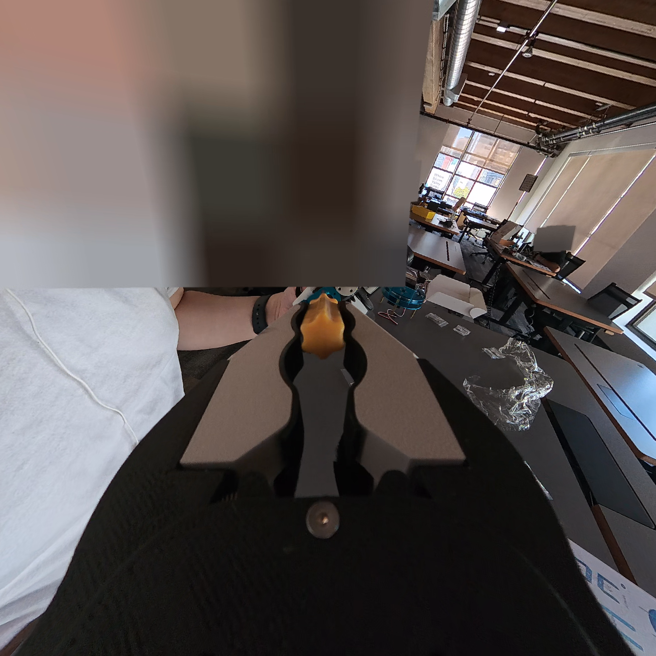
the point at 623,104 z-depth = 4.61m
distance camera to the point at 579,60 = 3.83m
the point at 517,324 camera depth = 3.89m
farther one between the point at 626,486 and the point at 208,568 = the point at 626,486
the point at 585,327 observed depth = 2.59m
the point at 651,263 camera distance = 3.84m
